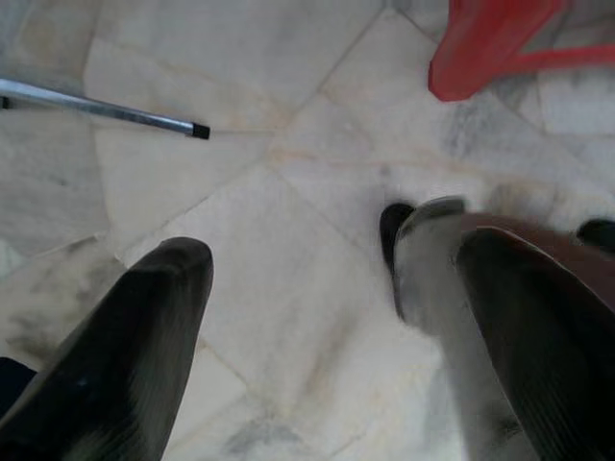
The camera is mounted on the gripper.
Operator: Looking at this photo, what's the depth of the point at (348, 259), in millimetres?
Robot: 643 millimetres
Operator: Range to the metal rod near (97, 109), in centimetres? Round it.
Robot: 52 centimetres
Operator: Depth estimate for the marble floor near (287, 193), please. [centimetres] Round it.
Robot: 65 centimetres
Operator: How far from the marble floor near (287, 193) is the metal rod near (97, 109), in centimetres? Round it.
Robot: 30 centimetres
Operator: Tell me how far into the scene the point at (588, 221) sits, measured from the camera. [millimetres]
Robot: 598 millimetres
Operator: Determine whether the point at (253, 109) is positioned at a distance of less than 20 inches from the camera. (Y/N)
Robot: N
